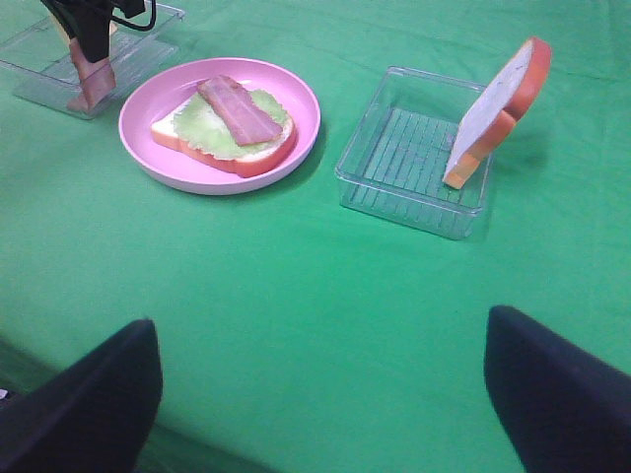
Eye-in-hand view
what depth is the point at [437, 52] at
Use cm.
66.8 centimetres
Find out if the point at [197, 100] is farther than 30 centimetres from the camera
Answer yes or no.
Yes
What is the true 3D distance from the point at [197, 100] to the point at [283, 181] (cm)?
13.2 centimetres
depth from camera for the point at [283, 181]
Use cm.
49.7 centimetres
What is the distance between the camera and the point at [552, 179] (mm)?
512 millimetres
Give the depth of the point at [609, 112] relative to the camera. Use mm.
592 millimetres
